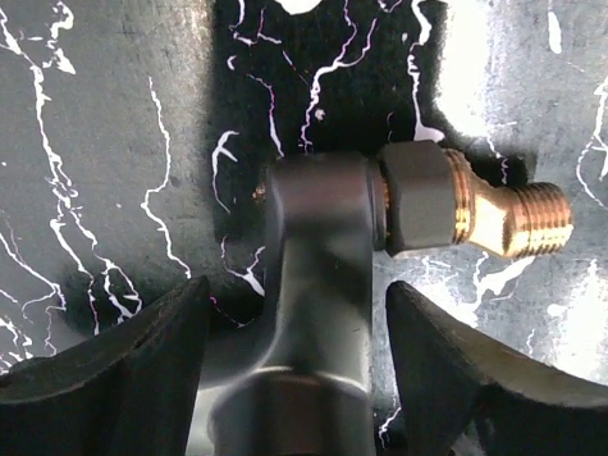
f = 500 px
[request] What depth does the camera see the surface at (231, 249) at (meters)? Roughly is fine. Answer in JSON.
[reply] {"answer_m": 0.16}
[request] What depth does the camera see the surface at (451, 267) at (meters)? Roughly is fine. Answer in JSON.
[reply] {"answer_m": 0.16}
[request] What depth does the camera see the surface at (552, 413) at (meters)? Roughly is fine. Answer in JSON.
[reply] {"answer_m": 0.05}
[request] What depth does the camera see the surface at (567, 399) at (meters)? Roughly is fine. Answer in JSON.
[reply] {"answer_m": 0.06}
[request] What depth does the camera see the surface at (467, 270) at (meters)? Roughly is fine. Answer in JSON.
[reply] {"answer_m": 0.16}
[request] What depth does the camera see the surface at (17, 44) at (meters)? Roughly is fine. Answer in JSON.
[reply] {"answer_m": 0.13}
